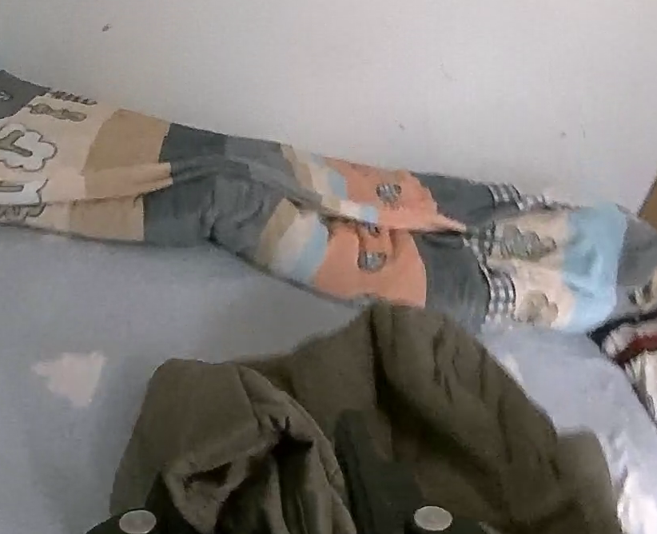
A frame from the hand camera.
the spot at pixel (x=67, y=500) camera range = 322 mm
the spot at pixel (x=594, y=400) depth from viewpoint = 742 mm
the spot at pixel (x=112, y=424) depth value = 409 mm
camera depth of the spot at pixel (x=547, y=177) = 1261 mm
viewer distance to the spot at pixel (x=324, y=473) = 86 mm
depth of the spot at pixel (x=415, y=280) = 752 mm
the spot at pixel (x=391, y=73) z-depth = 1092 mm
